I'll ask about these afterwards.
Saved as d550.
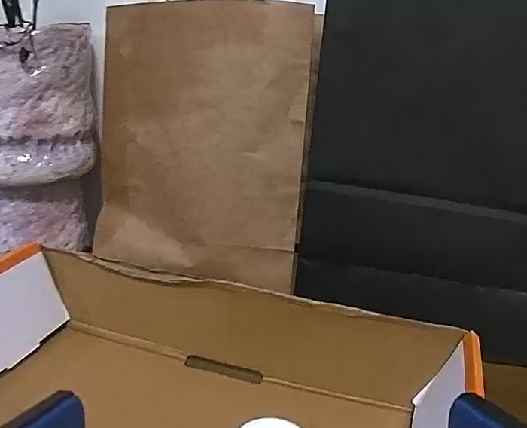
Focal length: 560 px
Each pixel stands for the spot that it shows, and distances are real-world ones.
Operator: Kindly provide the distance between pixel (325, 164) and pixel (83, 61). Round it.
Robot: Roughly 25 centimeters
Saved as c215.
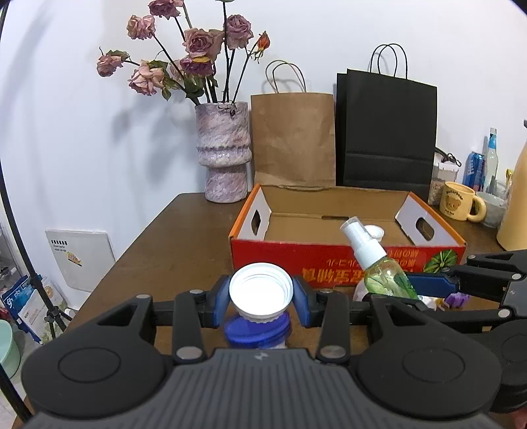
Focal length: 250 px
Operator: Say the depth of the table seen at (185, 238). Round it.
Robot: Roughly 44 centimeters
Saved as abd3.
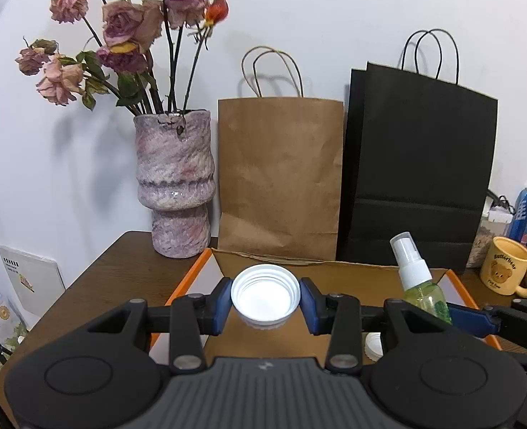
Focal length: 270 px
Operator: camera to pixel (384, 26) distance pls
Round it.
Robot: Roughly 36 centimeters
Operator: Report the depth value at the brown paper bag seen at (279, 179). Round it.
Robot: Roughly 42 centimeters
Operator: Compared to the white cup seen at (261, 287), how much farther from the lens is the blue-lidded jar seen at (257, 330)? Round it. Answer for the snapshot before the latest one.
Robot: Roughly 7 centimeters
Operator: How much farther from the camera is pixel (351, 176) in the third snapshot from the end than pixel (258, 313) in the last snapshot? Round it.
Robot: 29 centimeters
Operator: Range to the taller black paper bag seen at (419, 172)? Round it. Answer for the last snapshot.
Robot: Roughly 35 centimeters
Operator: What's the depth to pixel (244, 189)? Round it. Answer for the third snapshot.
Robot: Roughly 44 centimeters
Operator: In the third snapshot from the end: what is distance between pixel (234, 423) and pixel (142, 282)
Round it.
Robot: Roughly 12 centimeters
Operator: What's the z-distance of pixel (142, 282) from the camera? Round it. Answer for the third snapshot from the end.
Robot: Roughly 40 centimeters
